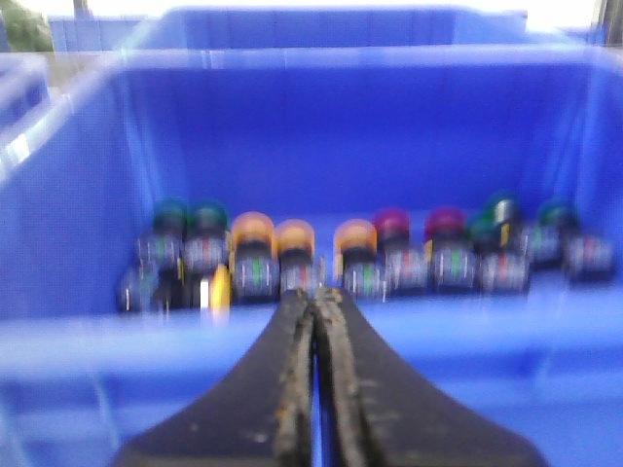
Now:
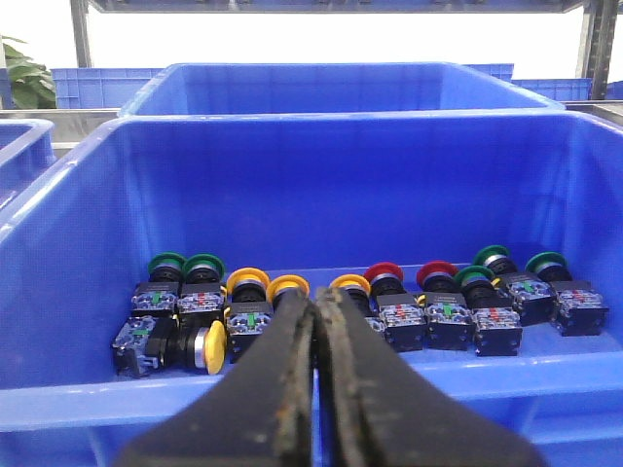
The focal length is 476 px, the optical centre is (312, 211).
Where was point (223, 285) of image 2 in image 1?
[227, 230]
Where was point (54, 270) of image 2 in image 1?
[54, 212]
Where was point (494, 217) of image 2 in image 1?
[506, 163]
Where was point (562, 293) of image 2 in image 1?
[573, 240]
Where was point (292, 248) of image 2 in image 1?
[297, 195]
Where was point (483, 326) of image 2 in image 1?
[490, 272]
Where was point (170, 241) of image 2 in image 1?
[173, 186]
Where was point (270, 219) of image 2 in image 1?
[274, 165]
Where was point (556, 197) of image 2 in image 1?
[571, 141]
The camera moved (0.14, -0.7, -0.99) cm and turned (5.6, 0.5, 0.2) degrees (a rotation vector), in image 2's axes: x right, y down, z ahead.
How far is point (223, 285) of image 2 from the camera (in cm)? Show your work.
Match in image 1: (227, 230)
Lens distortion: small
With the camera's turn undone = (227, 230) rotated by (-5.6, -0.5, -0.2) degrees = (222, 277)
Shift in y = 277 - 285 = -8 px, too small to triangulate
Estimated depth: about 43.5 cm
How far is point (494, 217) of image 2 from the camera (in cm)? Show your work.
Match in image 1: (506, 163)
Lens distortion: small
With the camera's turn undone = (506, 163) rotated by (-5.6, -0.5, -0.2) degrees = (500, 209)
Shift in y = 209 - 217 = -8 px, too small to triangulate
Estimated depth: about 47.8 cm
